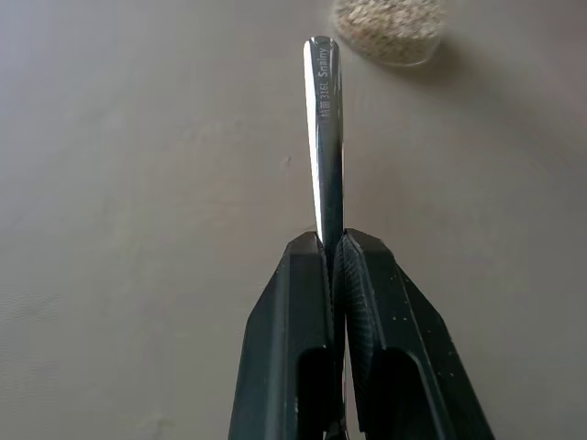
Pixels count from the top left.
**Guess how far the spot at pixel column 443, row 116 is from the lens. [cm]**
18.6

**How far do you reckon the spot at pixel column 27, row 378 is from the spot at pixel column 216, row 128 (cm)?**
10.4

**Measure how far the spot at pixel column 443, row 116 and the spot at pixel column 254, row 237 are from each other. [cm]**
12.3

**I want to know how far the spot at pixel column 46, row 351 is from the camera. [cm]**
10.1

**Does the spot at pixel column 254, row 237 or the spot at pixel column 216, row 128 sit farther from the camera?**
spot at pixel column 216, row 128

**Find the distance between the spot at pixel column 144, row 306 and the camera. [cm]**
11.1

